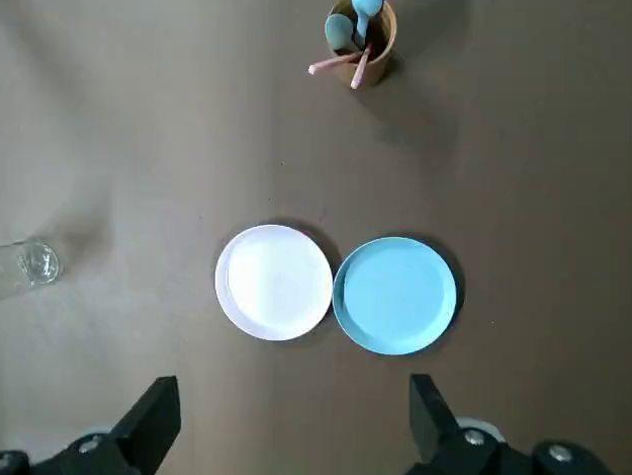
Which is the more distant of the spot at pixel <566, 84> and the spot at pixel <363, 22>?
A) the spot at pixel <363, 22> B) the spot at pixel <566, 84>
B
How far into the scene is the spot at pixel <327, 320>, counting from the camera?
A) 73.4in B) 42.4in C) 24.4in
C
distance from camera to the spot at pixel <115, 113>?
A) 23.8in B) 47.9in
A
